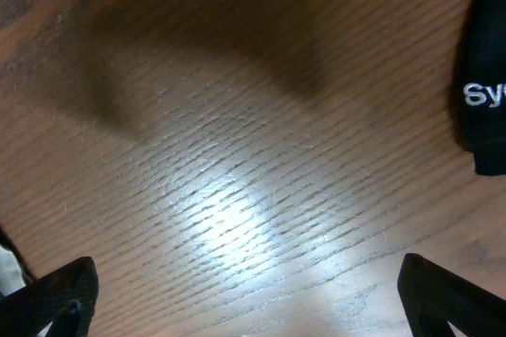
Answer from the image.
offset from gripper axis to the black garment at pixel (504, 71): right 9.9 cm, up 5.7 cm
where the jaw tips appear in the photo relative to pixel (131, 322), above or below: above
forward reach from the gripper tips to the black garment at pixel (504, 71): 5.1 cm
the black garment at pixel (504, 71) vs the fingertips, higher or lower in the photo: higher
